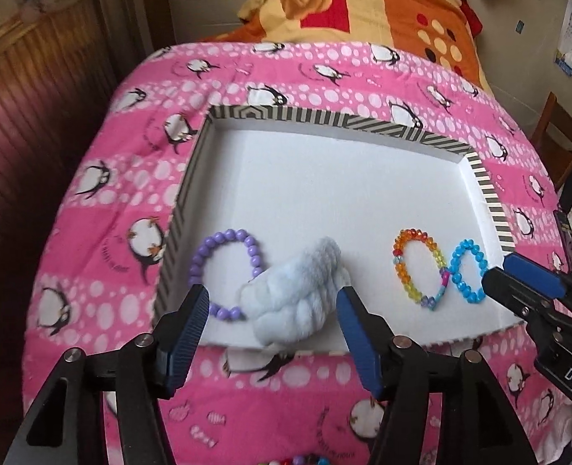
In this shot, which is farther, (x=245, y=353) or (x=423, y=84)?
(x=423, y=84)

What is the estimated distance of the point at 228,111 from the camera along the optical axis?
24.8 centimetres

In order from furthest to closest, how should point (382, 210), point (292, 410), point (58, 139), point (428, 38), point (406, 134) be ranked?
point (428, 38), point (58, 139), point (406, 134), point (382, 210), point (292, 410)

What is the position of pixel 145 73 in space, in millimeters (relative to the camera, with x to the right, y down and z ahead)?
(-212, -243, 299)

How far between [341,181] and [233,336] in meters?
0.173

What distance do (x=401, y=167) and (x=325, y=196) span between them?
0.349ft

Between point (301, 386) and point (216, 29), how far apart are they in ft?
2.539

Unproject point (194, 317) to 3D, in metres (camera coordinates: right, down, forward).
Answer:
(-0.036, 0.034, 0.094)

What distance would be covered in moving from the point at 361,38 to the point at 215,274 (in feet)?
1.432

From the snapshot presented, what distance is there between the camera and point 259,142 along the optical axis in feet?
0.865

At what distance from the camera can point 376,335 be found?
0.081 m

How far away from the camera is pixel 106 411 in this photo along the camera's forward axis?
0.131 m

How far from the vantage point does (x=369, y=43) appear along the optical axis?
331 millimetres

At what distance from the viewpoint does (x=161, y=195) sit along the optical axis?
22.4cm

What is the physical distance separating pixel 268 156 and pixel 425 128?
23.5cm

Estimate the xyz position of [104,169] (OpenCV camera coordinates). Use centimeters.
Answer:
(-19.4, -6.8, 22.2)

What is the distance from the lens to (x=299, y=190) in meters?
0.239

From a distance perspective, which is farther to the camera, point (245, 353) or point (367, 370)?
point (245, 353)

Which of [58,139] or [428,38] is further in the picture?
[428,38]

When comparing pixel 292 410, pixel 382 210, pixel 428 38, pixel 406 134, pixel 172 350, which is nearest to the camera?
pixel 172 350

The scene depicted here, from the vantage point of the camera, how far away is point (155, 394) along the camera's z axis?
0.057m

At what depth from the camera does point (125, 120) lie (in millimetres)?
254

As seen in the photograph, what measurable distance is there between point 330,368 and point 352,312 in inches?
4.06
